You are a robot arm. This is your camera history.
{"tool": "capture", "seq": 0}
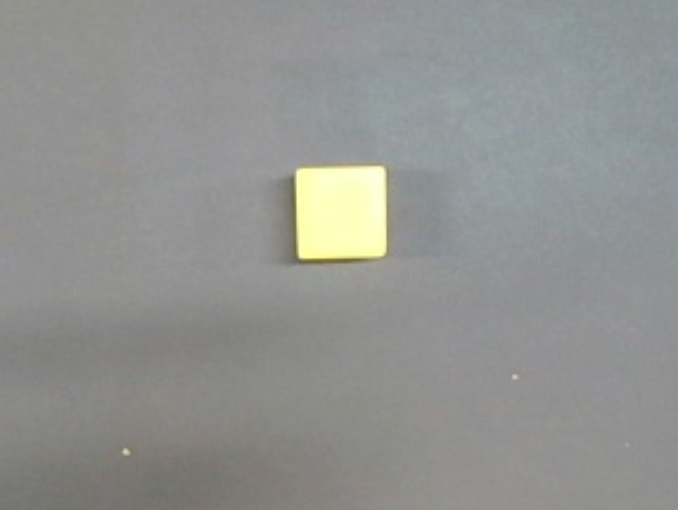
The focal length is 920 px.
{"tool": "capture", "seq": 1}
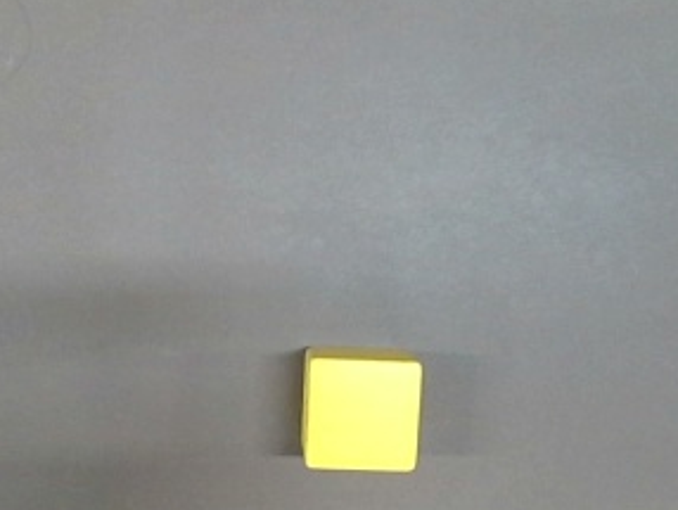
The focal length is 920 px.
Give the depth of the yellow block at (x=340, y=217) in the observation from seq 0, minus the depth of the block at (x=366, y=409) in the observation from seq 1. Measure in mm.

99 millimetres

